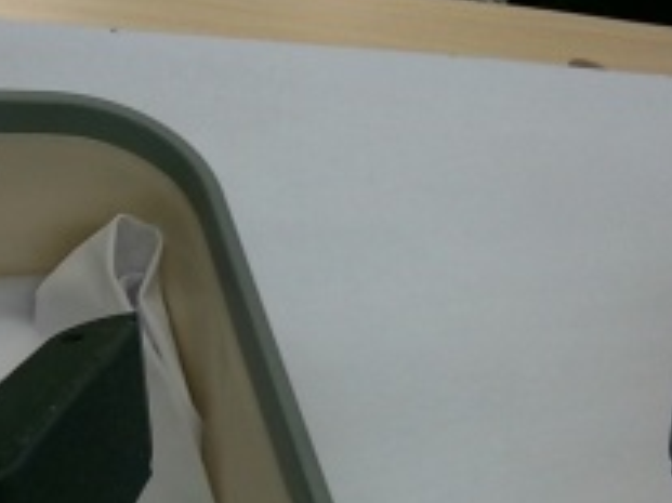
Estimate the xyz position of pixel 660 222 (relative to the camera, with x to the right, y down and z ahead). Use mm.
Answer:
(190, -17, 409)

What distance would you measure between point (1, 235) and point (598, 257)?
11.21 inches

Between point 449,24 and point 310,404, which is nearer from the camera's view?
point 310,404

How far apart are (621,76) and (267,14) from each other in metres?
0.255

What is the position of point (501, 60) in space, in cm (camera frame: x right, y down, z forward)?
(11.7, -13.4, 50.3)

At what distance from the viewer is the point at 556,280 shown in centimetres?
34.5

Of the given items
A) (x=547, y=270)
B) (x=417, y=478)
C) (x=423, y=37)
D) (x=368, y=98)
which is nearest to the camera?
(x=417, y=478)

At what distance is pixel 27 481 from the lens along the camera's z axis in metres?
0.060

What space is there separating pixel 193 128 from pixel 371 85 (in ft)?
0.373

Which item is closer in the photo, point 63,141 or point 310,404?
point 63,141

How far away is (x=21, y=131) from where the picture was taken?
18.6 centimetres

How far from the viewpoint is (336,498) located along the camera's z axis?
0.237 meters

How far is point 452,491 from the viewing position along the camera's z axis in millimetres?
253

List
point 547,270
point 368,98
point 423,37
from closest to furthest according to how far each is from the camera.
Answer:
point 547,270 → point 368,98 → point 423,37

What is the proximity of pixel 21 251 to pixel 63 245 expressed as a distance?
1.3 cm

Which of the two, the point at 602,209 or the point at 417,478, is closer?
the point at 417,478

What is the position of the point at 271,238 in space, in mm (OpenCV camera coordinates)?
(-27, -5, 302)

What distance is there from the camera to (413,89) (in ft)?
1.338

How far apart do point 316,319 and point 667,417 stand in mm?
169

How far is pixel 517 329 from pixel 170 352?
0.175 meters

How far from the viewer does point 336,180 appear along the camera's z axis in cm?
33.8

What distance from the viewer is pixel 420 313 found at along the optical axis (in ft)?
0.993

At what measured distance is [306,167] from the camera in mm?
337
